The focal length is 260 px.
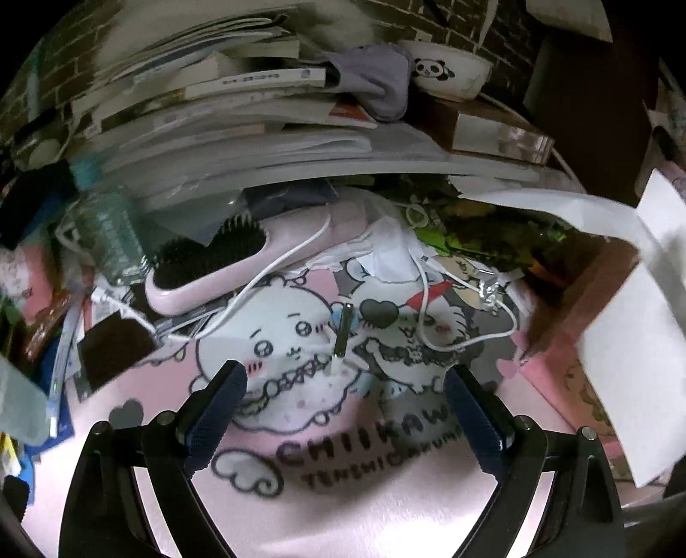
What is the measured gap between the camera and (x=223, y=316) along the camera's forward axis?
0.163 metres

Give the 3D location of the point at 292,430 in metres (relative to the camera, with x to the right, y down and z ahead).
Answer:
(-0.027, 0.076, 0.129)

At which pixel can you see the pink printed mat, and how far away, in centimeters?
[386, 507], 10.5 centimeters

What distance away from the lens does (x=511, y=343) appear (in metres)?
0.192

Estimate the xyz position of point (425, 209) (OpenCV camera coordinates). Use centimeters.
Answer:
(9.3, -9.2, 27.3)

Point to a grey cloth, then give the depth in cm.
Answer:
(377, 82), 19.3 cm

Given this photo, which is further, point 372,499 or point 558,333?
point 558,333

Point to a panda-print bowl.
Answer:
(446,73)

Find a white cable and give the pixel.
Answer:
(424, 309)

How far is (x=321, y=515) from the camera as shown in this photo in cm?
9.9

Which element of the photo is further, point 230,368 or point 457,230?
point 457,230

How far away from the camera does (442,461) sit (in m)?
0.126

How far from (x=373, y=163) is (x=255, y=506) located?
0.237 m

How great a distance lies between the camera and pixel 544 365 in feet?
0.506

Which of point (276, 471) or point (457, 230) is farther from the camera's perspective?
point (457, 230)

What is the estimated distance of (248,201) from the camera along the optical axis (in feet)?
0.638

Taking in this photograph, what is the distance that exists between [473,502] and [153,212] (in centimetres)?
29.3

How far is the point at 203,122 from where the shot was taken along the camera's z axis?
6.09 inches

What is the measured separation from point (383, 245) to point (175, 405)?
19.9cm

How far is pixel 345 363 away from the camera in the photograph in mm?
162

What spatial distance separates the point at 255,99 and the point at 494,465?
10.66 inches
